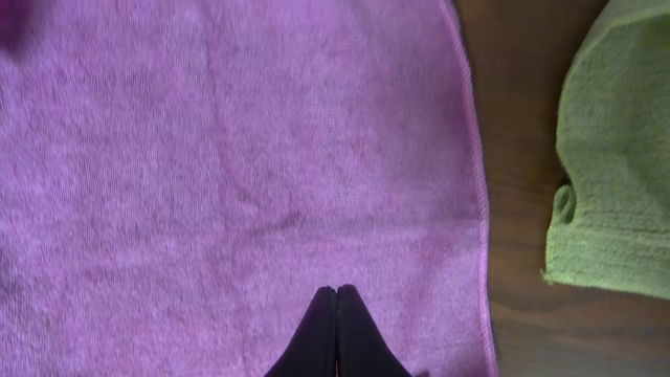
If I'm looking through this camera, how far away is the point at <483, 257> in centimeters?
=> 19.7 cm
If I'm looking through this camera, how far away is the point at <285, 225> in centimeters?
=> 18.9 cm
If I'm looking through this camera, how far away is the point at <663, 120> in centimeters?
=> 18.2 cm
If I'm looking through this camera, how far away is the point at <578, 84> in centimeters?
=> 18.6 cm
